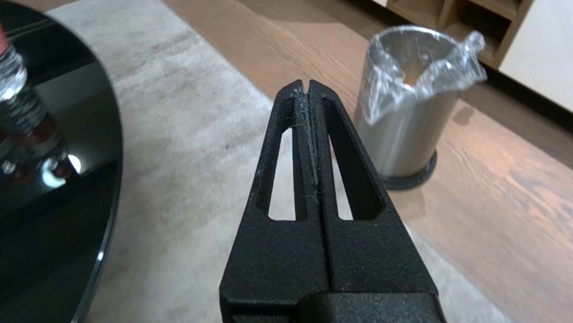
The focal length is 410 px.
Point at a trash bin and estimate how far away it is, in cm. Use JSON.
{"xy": [399, 133], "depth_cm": 83.5}
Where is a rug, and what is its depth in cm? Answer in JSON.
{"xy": [193, 108], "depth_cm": 114.9}
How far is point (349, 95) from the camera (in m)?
1.19
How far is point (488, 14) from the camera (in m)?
1.20
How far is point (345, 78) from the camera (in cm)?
124.9
